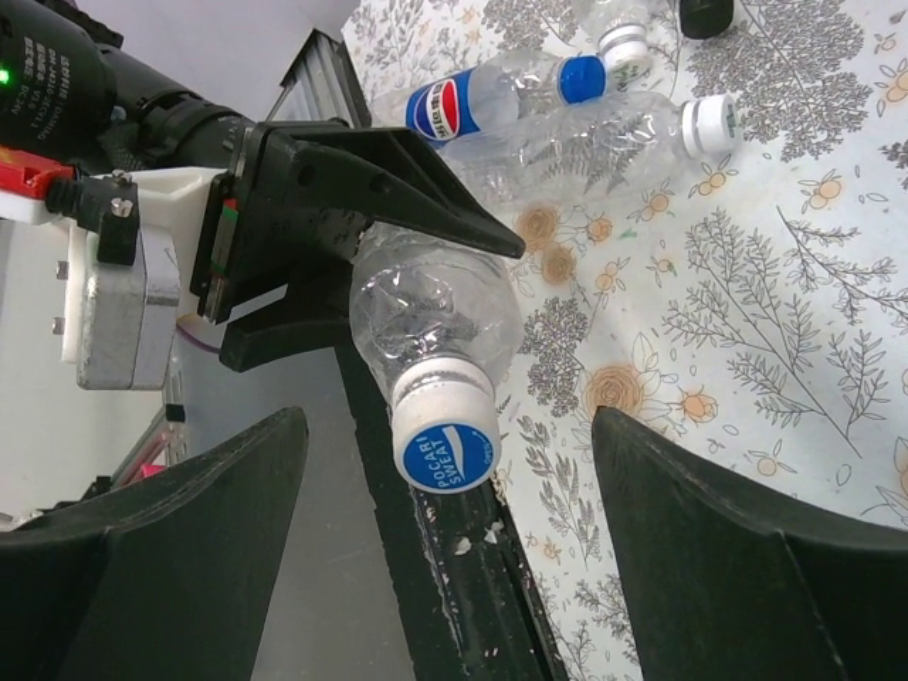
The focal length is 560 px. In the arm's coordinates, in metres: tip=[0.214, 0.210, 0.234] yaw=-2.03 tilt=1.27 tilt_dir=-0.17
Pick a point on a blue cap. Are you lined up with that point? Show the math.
Blue cap: pixel (582, 81)
Spot straight below the gripper: (449, 418)
Offset right in the image: about -0.044 m, after correcting for the viewing angle (in raw pixels, the point is right of the landing spot)
Offset up in the image: about 0.251 m
Image right, in the arm's axes = (cos(yaw), sin(yaw)) = (cos(-2.03), sin(-2.03)) = (-0.443, -0.896)
Image up, in the arm's axes = (-sin(yaw), cos(yaw)) = (0.896, -0.443)
Move = offset right * image right + offset up * image up = -0.044 * (-0.443, -0.896) + 0.251 * (0.896, -0.443) = (0.244, -0.072) m
Goal = tip + move = (0.214, 0.210) + (0.244, -0.072) = (0.458, 0.138) m
Distance to move = sqrt(0.244^2 + (-0.072)^2) = 0.254 m
Lined up (within 0.02 m)? 0.254 >= 0.02, so no
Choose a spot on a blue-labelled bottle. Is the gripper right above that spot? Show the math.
Blue-labelled bottle: pixel (521, 84)
Spot straight below the gripper: (449, 418)
Offset right in the image: about -0.085 m, after correcting for the viewing angle (in raw pixels, the point is right of the landing spot)
Offset up in the image: about 0.267 m
Image right, in the arm's axes = (cos(yaw), sin(yaw)) = (cos(-2.03), sin(-2.03)) = (-0.443, -0.896)
Image up, in the arm's axes = (-sin(yaw), cos(yaw)) = (0.896, -0.443)
Move = offset right * image right + offset up * image up = -0.085 * (-0.443, -0.896) + 0.267 * (0.896, -0.443) = (0.277, -0.042) m
Goal = tip + move = (0.214, 0.210) + (0.277, -0.042) = (0.491, 0.168) m
Distance to move = sqrt(0.277^2 + (-0.042)^2) = 0.280 m
Lined up (within 0.02 m)? 0.280 >= 0.02, so no
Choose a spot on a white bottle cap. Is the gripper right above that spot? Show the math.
White bottle cap: pixel (626, 56)
Spot straight below the gripper: (449, 418)
Offset right in the image: about -0.017 m, after correcting for the viewing angle (in raw pixels, the point is right of the landing spot)
Offset up in the image: about 0.264 m
Image right, in the arm's axes = (cos(yaw), sin(yaw)) = (cos(-2.03), sin(-2.03)) = (-0.443, -0.896)
Image up, in the arm's axes = (-sin(yaw), cos(yaw)) = (0.896, -0.443)
Move = offset right * image right + offset up * image up = -0.017 * (-0.443, -0.896) + 0.264 * (0.896, -0.443) = (0.244, -0.102) m
Goal = tip + move = (0.214, 0.210) + (0.244, -0.102) = (0.458, 0.108) m
Distance to move = sqrt(0.244^2 + (-0.102)^2) = 0.264 m
Lined up (within 0.02 m)? 0.264 >= 0.02, so no
